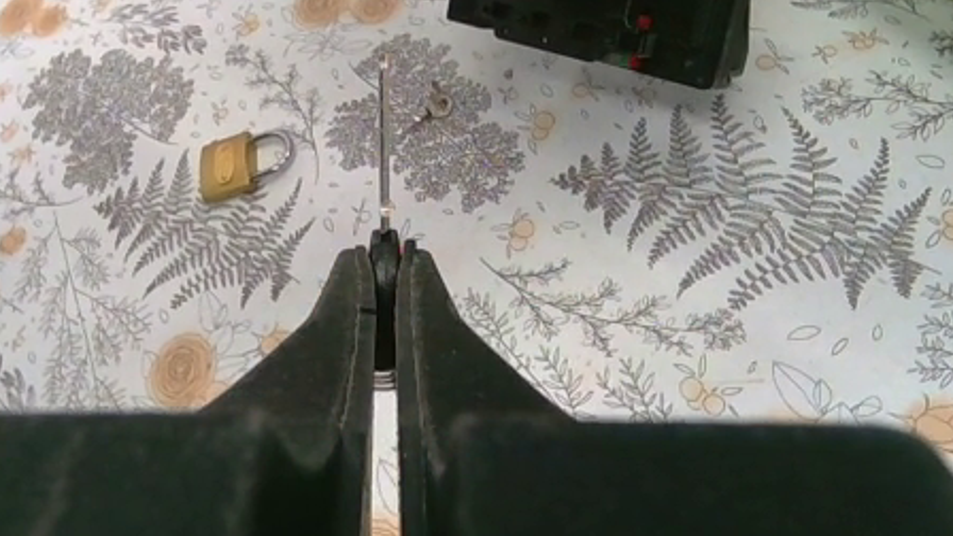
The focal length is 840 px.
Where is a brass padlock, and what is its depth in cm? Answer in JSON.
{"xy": [230, 166], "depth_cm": 47.6}
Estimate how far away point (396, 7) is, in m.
0.50
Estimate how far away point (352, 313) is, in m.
0.11
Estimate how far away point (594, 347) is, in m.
0.36
